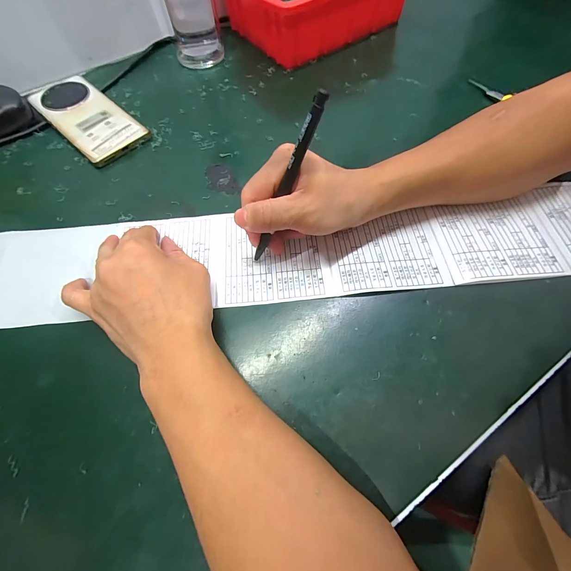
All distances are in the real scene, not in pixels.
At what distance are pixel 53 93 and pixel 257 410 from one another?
45.8 centimetres

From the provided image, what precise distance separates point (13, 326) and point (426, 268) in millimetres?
359

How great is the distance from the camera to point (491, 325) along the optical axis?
0.226 metres

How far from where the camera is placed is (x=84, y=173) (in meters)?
0.319

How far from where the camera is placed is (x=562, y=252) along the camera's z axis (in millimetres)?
248

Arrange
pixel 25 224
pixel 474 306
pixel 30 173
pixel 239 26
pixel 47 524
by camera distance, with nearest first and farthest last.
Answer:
pixel 47 524 < pixel 474 306 < pixel 25 224 < pixel 30 173 < pixel 239 26

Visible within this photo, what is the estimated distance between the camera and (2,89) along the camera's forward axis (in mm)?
336

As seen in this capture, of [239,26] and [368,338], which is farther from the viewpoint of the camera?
[239,26]

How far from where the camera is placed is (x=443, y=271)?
0.806ft

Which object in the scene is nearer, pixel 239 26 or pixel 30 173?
pixel 30 173

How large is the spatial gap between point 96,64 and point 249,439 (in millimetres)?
538

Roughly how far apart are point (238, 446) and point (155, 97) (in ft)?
1.409

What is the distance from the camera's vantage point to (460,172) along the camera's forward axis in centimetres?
23.5

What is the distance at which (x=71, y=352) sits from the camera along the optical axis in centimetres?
23.1

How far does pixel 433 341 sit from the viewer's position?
0.221m

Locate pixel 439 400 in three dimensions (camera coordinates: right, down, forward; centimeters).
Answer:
(11.0, 8.2, 20.1)

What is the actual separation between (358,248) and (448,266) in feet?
0.257

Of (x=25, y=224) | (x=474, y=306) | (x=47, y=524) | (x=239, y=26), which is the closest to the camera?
(x=47, y=524)

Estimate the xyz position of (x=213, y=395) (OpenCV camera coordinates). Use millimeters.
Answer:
(-43, 65, 166)

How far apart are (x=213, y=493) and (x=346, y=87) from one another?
452mm

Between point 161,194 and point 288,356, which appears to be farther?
point 161,194

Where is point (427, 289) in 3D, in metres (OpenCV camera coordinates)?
(0.121, 0.003, 0.240)

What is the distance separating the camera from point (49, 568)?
0.169 m
